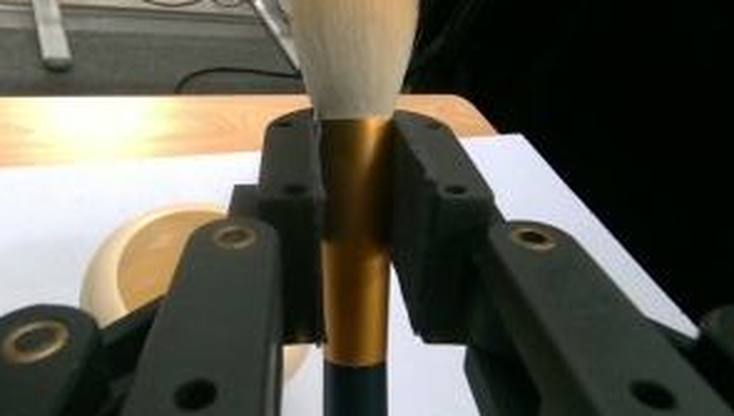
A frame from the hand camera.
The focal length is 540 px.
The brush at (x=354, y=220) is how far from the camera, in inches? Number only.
4.2
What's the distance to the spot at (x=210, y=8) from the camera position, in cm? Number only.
184.3
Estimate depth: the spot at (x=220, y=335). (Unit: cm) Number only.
5.9
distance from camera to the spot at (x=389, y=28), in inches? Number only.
4.1
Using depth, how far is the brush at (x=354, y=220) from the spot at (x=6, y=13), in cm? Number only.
173.1
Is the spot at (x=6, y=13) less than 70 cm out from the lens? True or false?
false
